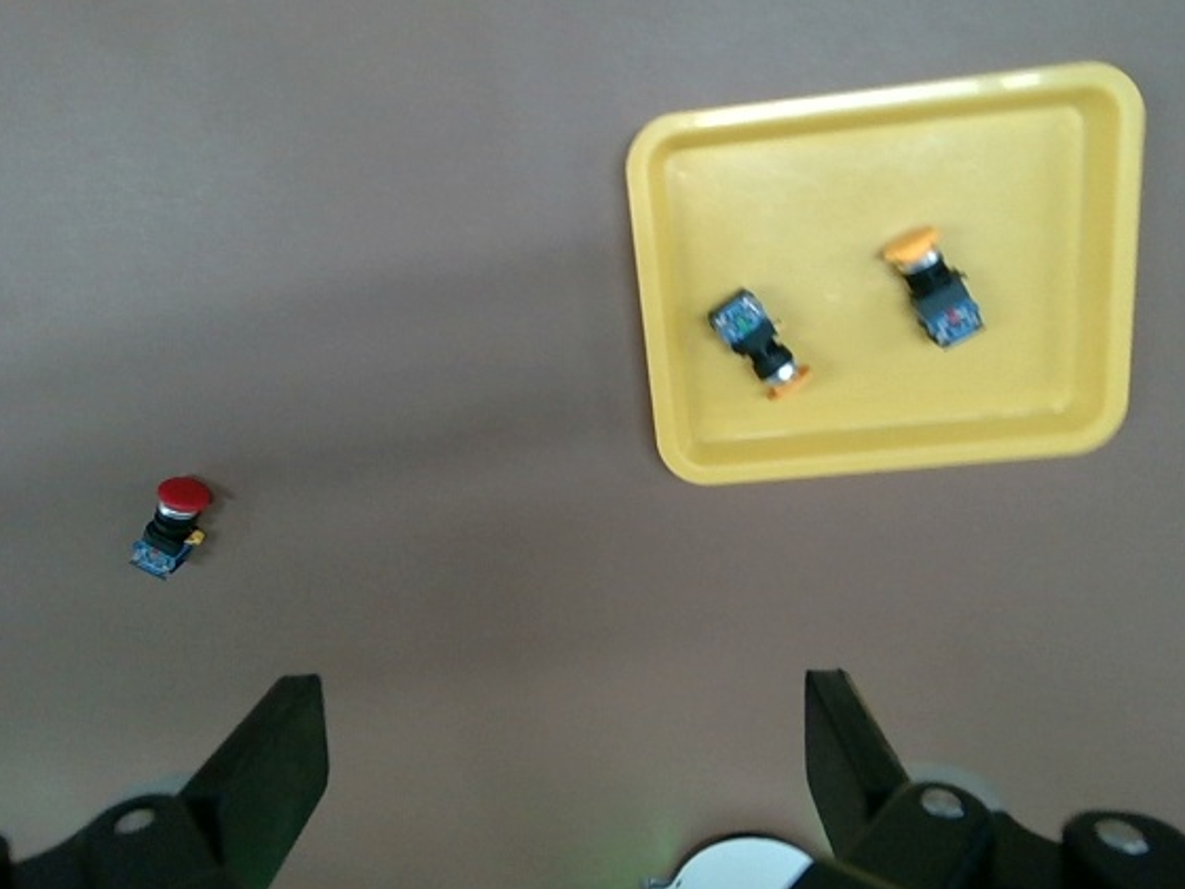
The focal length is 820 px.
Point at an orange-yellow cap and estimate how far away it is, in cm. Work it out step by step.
Pixel: (903, 250)
Opposite edges: (885, 260), (939, 233)
Size in pixels = √((939 − 885)² + (260 − 233)²) = 60 px
Physical size ≈ 3.9 cm
Distance from the camera = focal length × physical size ÷ size in pixels = 820 × 3.9 ÷ 60 = 53.3 cm
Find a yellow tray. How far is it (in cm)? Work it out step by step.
Pixel: (776, 197)
Opposite edges: (643, 306), (1135, 252)
Size in pixels = √((1135 − 643)² + (306 − 252)²) = 495 px
Physical size ≈ 33.1 cm
Distance from the camera = focal length × physical size ÷ size in pixels = 820 × 33.1 ÷ 495 = 54.8 cm
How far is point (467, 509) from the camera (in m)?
0.652
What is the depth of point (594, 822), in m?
0.735
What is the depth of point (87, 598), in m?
0.700
